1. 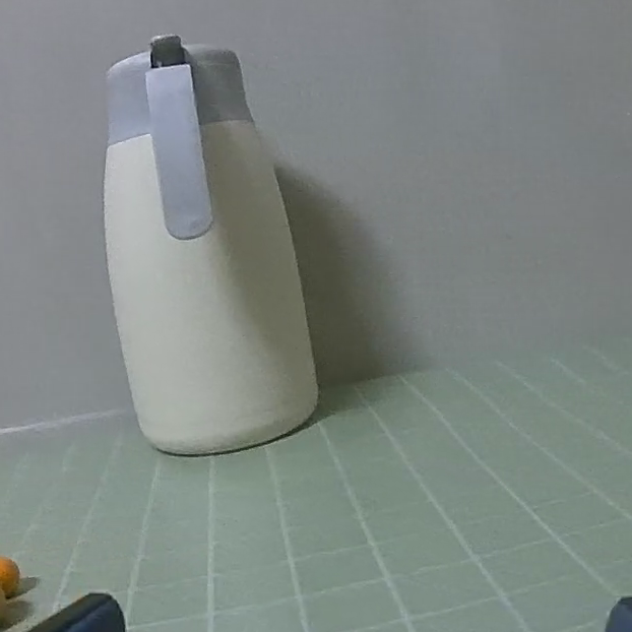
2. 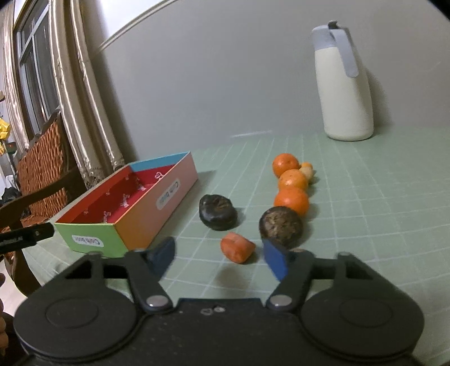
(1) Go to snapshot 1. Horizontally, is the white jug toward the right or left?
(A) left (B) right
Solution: A
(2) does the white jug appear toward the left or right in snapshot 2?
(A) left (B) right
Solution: B
